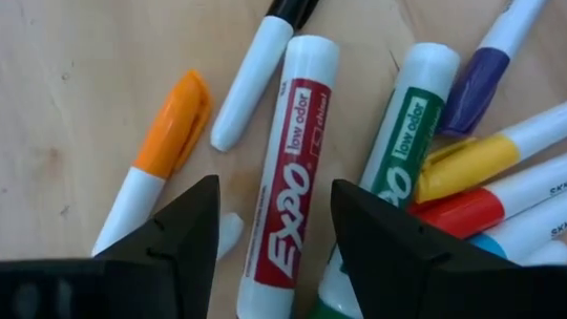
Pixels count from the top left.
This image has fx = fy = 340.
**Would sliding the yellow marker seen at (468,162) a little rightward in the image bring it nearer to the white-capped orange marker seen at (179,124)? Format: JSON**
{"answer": "no"}

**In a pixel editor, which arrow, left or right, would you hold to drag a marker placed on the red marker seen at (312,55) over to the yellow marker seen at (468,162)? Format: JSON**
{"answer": "right"}

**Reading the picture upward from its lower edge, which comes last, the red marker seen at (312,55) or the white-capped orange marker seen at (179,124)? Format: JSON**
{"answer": "the red marker"}

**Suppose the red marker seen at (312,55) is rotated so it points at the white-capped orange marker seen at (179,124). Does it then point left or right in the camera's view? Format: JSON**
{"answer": "left"}

